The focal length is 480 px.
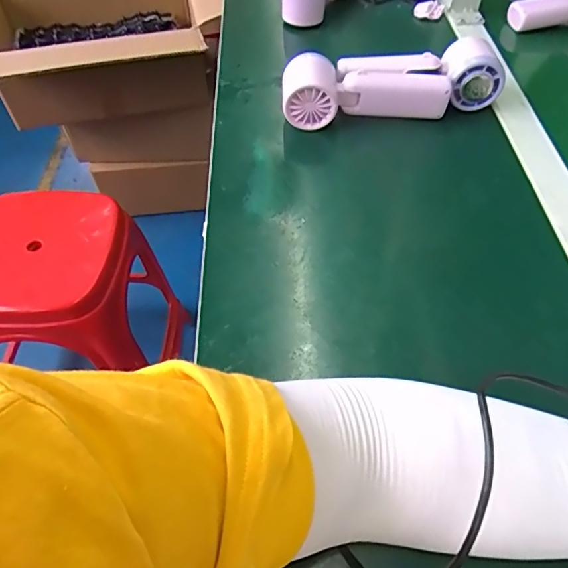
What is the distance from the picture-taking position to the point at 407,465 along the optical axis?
0.24 meters

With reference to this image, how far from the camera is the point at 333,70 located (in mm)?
496

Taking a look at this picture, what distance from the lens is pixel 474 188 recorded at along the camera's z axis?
0.45 metres

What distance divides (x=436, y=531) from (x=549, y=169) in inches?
14.35

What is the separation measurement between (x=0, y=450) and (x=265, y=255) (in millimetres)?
281

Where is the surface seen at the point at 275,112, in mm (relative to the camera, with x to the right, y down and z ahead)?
(-10, -184, 518)

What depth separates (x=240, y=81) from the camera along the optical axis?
560mm

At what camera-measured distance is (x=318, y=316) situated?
0.37 metres

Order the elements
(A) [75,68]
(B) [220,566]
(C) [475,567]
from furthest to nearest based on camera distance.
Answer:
(A) [75,68], (C) [475,567], (B) [220,566]

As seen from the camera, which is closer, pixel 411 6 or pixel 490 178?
pixel 490 178

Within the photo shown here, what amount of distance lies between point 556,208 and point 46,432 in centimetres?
43.5

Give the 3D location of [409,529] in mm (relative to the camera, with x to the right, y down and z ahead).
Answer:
(64, 125, 247)

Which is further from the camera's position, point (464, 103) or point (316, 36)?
point (316, 36)

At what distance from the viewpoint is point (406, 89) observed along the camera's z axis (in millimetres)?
479

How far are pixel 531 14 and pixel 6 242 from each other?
84.7 cm

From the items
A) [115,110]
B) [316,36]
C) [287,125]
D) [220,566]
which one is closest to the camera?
[220,566]

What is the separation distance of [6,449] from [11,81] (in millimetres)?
976

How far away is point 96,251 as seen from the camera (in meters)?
0.81

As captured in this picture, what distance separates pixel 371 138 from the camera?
50.5 cm

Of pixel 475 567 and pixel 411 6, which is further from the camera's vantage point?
pixel 411 6

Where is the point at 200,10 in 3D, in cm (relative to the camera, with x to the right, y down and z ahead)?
(-19.4, -63.2, 111.5)

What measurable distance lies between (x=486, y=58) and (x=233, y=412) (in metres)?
0.45

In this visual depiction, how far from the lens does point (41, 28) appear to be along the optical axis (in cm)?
114.6
